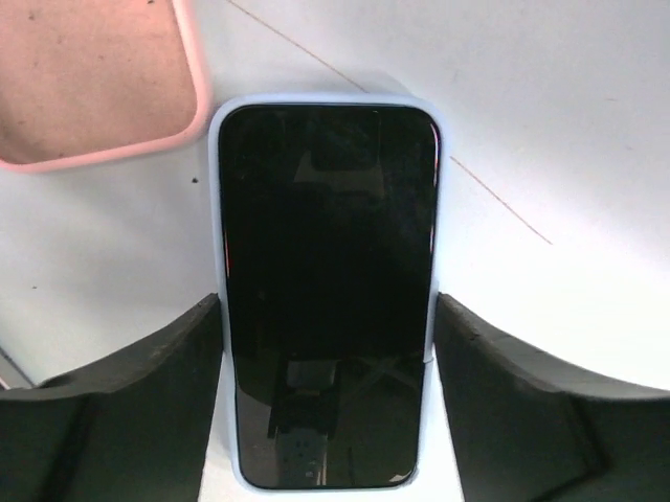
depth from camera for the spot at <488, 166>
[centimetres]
13.8

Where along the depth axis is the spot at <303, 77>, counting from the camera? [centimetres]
12.8

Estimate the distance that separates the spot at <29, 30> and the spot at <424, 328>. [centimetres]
15.5

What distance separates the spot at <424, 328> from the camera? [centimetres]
13.9

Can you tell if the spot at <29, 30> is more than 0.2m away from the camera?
no

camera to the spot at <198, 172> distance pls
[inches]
5.3

